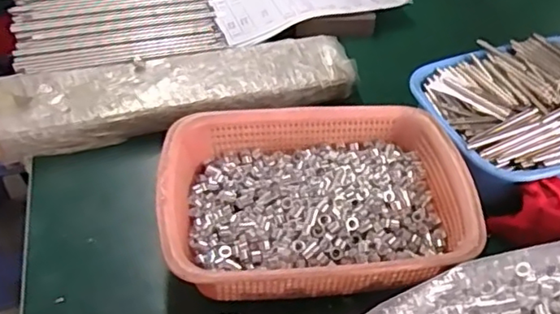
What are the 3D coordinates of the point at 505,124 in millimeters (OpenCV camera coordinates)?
(242, -35, 611)

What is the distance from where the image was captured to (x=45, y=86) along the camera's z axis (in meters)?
0.687

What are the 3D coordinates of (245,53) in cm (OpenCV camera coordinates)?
(-4.4, -13.2, 76.2)

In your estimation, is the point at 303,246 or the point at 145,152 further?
the point at 145,152

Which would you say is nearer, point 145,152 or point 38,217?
point 38,217

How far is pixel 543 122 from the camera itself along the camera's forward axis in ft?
1.991

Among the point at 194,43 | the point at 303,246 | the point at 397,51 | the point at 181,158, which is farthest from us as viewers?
the point at 397,51

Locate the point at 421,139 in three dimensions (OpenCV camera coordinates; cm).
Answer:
(15.6, -2.0, 63.4)

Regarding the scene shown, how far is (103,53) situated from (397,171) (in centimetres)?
39.2

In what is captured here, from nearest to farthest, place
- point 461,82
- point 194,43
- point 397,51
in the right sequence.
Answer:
point 461,82
point 194,43
point 397,51

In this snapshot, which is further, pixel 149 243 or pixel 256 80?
pixel 256 80

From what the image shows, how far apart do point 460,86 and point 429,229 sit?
185mm

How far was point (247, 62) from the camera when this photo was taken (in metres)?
0.751

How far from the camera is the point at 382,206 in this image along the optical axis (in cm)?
56.7

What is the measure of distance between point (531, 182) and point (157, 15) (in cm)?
50.8

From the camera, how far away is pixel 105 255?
1.875ft

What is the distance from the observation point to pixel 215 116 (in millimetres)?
616

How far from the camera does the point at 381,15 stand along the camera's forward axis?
0.876m

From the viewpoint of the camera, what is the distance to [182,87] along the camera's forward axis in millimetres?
705

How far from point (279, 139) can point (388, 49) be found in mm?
318

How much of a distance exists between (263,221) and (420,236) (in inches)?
6.16

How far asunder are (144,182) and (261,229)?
158 mm

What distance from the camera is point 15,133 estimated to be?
640 mm
